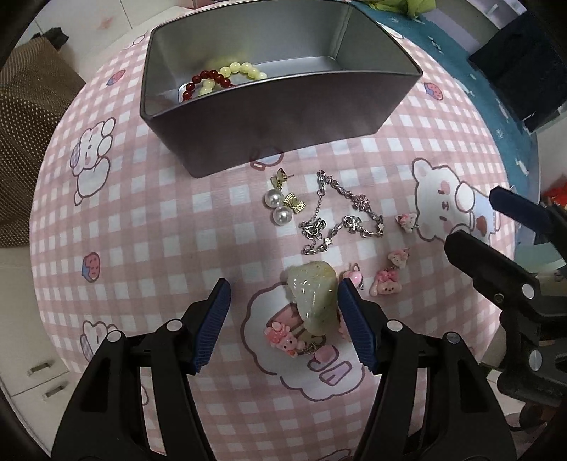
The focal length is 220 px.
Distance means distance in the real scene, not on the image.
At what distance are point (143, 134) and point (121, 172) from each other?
0.112 ft

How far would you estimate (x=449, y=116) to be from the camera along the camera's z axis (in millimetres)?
159

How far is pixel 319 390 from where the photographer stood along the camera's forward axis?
0.117 metres

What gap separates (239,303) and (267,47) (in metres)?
0.191

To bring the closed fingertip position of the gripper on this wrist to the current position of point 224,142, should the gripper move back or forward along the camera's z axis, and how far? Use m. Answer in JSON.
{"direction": "back", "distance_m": 0.026}

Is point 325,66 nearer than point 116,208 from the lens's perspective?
No

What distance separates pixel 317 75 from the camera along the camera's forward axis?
0.238 feet

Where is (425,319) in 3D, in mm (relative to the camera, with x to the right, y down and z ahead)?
(108, 70, 129)

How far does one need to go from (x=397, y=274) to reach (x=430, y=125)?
0.472 ft

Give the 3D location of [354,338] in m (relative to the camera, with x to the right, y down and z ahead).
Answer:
(0.032, 0.051, 0.088)

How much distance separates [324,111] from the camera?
0.336 feet

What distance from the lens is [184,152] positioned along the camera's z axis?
0.098 metres

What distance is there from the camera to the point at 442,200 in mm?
143

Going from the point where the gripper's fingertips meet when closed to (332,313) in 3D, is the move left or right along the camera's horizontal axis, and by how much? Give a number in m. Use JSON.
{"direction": "right", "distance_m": 0.029}

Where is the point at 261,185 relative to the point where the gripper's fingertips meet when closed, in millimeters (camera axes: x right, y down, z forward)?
(-14, -61, 4)

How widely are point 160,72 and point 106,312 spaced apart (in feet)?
0.551

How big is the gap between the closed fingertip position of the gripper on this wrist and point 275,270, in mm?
11

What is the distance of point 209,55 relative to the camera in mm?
120

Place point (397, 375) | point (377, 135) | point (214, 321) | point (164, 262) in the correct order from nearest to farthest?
point (397, 375)
point (214, 321)
point (164, 262)
point (377, 135)

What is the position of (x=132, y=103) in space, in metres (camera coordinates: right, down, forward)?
(-0.138, -0.113, 0.138)

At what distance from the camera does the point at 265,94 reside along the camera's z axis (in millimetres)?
78

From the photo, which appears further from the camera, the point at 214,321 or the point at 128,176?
the point at 128,176

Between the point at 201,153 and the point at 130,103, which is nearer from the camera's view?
the point at 201,153

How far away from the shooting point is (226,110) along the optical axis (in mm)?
80

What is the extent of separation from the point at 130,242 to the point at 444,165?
0.258 m

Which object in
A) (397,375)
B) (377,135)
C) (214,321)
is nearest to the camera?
(397,375)

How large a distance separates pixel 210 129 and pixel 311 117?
5.3 centimetres
